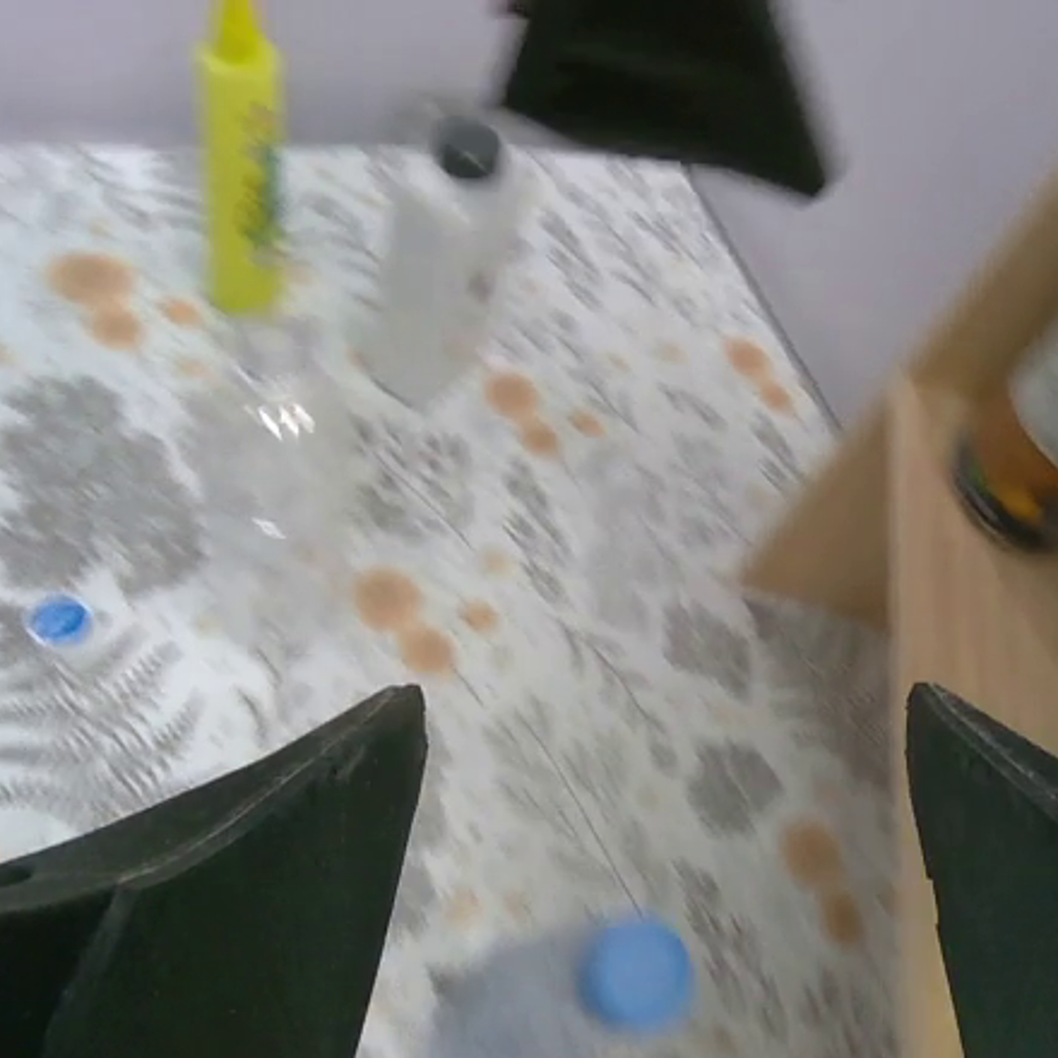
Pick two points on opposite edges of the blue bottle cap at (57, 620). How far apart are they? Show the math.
Physical span ≈ 3.3 cm
Edge pixels: (25, 620), (92, 620)
Span in pixels = 92 - 25 = 67 px
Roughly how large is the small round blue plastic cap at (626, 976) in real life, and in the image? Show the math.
Physical span ≈ 3.3 cm
Edge pixels: (580, 976), (693, 976)
Span in pixels = 693 - 580 = 113 px
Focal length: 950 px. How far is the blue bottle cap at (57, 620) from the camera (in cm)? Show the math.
Depth = focal length × physical span / span in pixels = 950 × 3.3 / 67 = 46.8 cm
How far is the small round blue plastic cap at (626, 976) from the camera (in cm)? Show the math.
Depth = focal length × physical span / span in pixels = 950 × 3.3 / 113 = 27.7 cm
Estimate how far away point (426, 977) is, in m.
0.45
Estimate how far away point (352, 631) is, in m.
0.53
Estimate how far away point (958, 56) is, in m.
0.59
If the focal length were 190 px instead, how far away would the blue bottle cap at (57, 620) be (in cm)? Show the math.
Depth = focal length × physical span / span in pixels = 190 × 3.3 / 67 = 9.4 cm
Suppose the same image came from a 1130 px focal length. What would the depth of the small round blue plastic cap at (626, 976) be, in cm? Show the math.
Depth = focal length × physical span / span in pixels = 1130 × 3.3 / 113 = 33.0 cm
